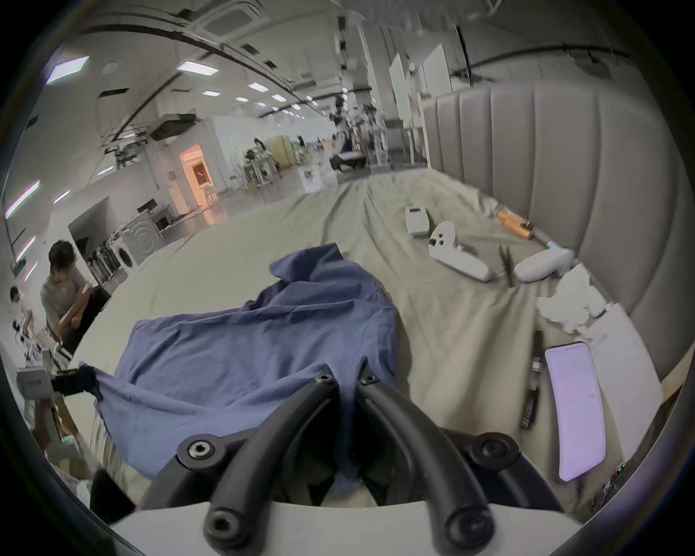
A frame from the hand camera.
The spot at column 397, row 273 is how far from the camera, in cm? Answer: Looks like 33.7 cm.
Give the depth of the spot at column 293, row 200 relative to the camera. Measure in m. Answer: Around 0.862 m.
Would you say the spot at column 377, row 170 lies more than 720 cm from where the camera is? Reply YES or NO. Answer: NO.
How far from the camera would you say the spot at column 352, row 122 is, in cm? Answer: Estimated at 320.7 cm.
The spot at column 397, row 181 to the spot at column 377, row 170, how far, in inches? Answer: 115.3 in or so.
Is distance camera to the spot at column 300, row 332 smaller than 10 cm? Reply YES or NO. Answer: NO.
